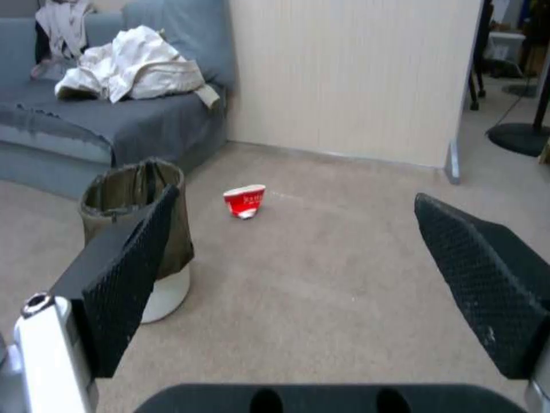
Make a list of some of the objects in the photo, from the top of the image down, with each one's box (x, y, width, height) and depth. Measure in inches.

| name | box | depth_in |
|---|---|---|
| blue sofa | [0, 0, 234, 198] | 44.6 |
| blue pillow | [122, 0, 113, 90] | 54.1 |
| beige cloth | [36, 0, 57, 57] | 65.0 |
| white jacket | [55, 26, 164, 82] | 47.3 |
| dark gray blanket | [0, 80, 225, 85] | 45.0 |
| black round stand base | [502, 84, 35, 14] | 95.9 |
| black round stand base | [486, 123, 64, 34] | 59.5 |
| trash can | [78, 158, 116, 164] | 30.3 |
| red paper cup | [223, 185, 43, 34] | 41.3 |

